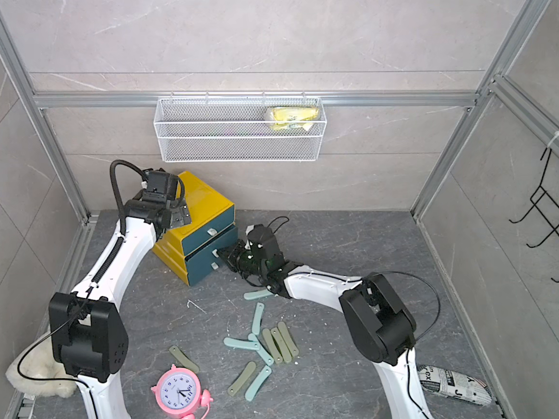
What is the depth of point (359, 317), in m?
0.568
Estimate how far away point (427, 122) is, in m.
1.006
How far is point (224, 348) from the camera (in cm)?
92.2
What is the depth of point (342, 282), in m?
0.636
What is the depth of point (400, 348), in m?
0.598
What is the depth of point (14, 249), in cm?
91.0
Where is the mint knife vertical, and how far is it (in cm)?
(257, 321), 96.3 cm
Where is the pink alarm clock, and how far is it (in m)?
(179, 391), 0.822 m
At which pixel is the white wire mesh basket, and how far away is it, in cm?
(265, 129), 91.2 cm
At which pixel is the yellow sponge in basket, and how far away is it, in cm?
(283, 118), 86.5 cm
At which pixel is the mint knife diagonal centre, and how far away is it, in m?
(265, 357), 0.897 m
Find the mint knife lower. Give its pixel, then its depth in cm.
(251, 392), 84.4 cm
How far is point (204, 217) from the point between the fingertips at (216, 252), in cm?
12.0
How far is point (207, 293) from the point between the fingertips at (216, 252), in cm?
13.3
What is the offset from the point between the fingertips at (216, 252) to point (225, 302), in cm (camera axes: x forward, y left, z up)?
2.5, -2.4, -14.6
